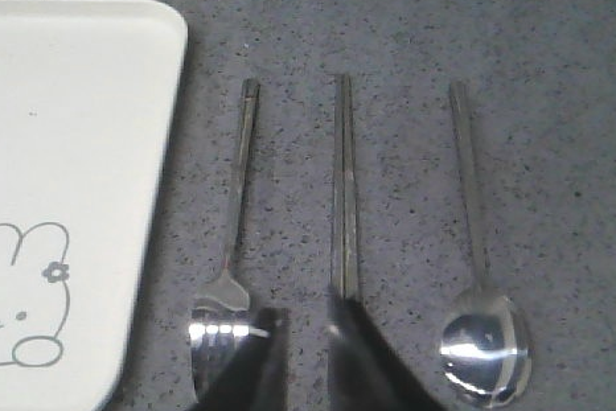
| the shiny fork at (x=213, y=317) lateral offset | 41 mm left. |
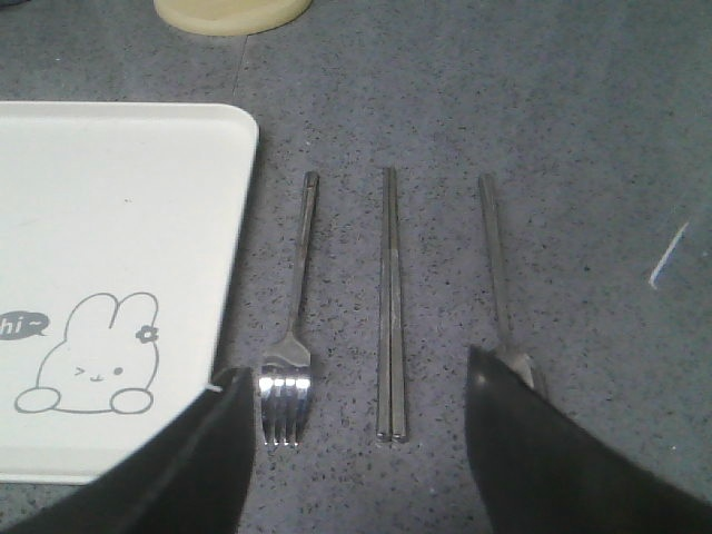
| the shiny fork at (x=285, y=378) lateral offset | 38 mm left. |
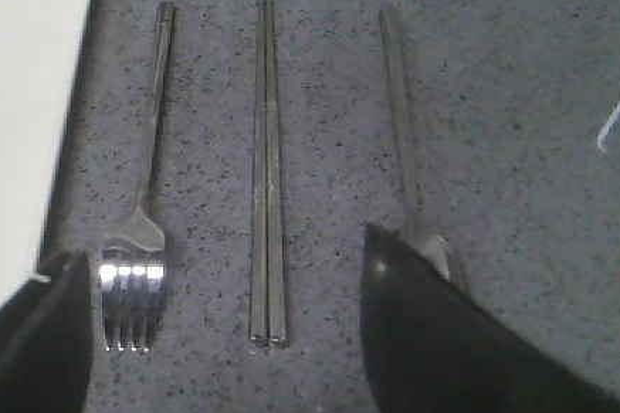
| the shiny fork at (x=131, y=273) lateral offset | 38 mm left. |
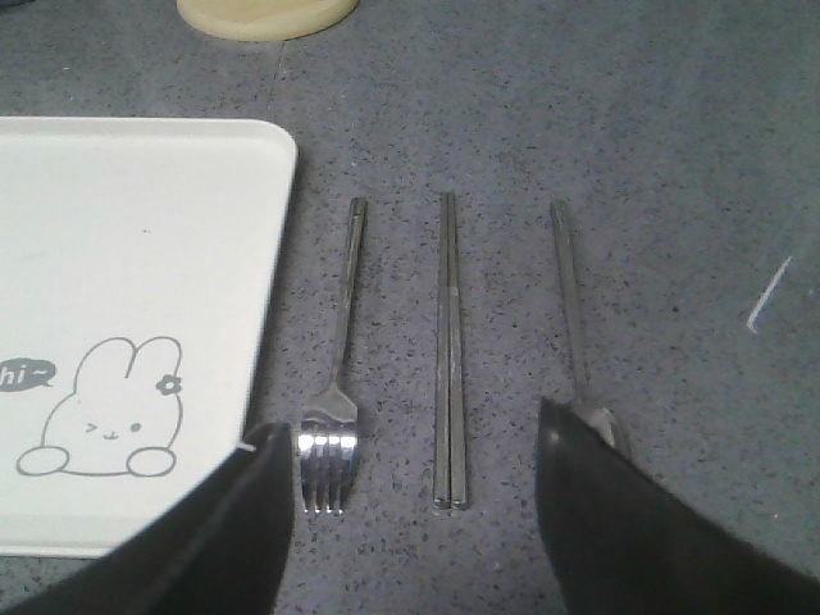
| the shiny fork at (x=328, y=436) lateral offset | 38 mm left. |
